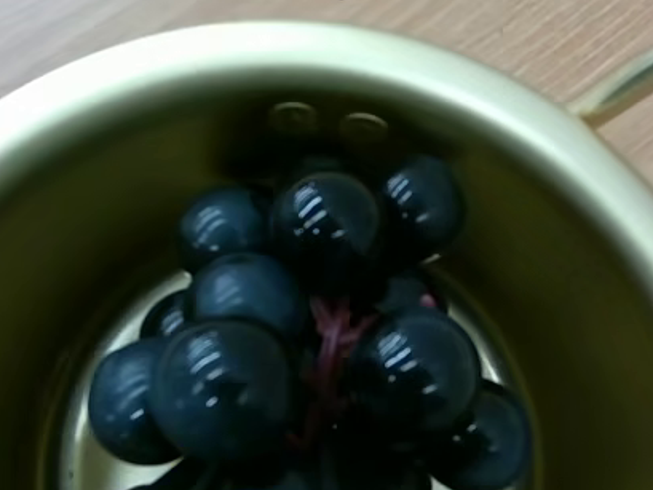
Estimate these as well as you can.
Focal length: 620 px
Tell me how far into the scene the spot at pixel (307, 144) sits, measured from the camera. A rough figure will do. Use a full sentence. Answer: The depth of the spot at pixel (307, 144) is 13 cm.
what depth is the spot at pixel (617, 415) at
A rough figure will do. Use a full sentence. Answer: In this image, the depth of the spot at pixel (617, 415) is roughly 12 cm.
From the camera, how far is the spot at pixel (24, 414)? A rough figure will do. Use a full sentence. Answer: The spot at pixel (24, 414) has a depth from the camera of 15 cm.
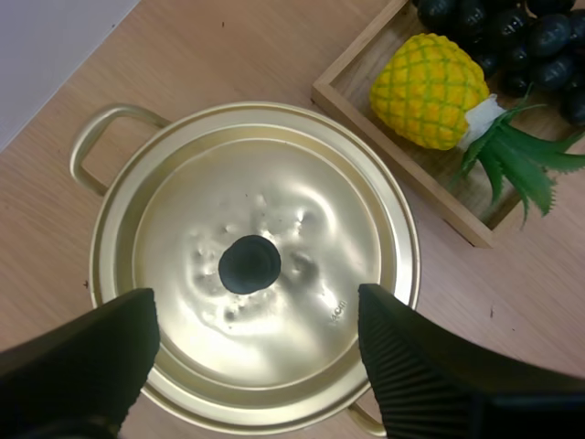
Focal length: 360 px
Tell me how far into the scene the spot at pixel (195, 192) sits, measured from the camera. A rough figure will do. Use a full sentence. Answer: The depth of the spot at pixel (195, 192) is 19 cm.
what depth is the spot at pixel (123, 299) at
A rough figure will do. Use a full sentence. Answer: In this image, the depth of the spot at pixel (123, 299) is roughly 10 cm.
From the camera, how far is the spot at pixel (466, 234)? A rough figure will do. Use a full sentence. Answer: The spot at pixel (466, 234) has a depth from the camera of 25 cm.
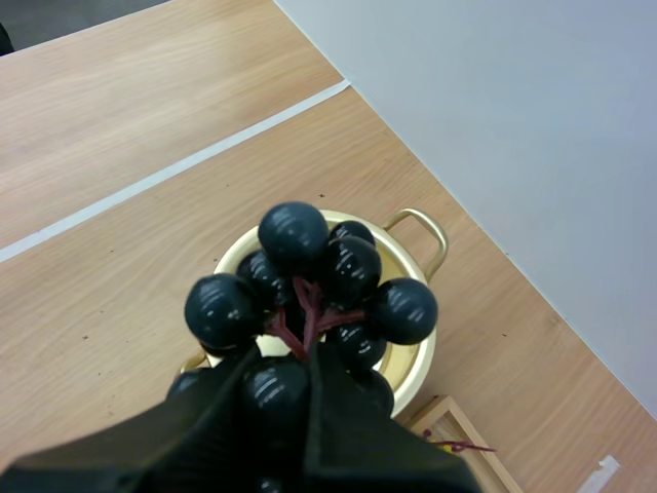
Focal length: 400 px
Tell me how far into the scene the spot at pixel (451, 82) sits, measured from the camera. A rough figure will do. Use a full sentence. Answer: The depth of the spot at pixel (451, 82) is 34 cm.
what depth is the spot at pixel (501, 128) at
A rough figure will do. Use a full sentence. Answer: In this image, the depth of the spot at pixel (501, 128) is roughly 32 cm.
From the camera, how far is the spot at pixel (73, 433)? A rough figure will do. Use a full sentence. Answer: The spot at pixel (73, 433) has a depth from the camera of 29 cm.
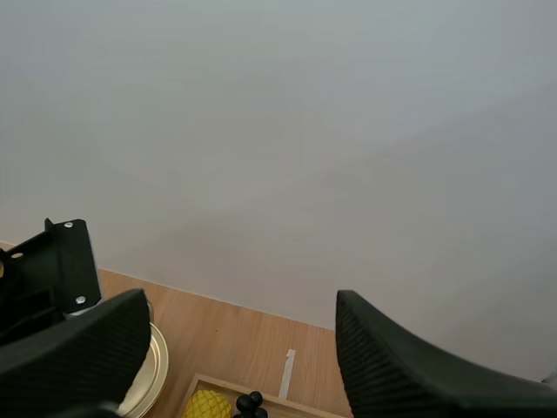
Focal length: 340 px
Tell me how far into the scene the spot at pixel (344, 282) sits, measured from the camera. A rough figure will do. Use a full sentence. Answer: The depth of the spot at pixel (344, 282) is 52 cm.
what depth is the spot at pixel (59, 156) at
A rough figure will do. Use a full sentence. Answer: In this image, the depth of the spot at pixel (59, 156) is roughly 49 cm.
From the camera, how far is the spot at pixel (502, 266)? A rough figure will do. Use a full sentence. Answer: The spot at pixel (502, 266) has a depth from the camera of 44 cm.
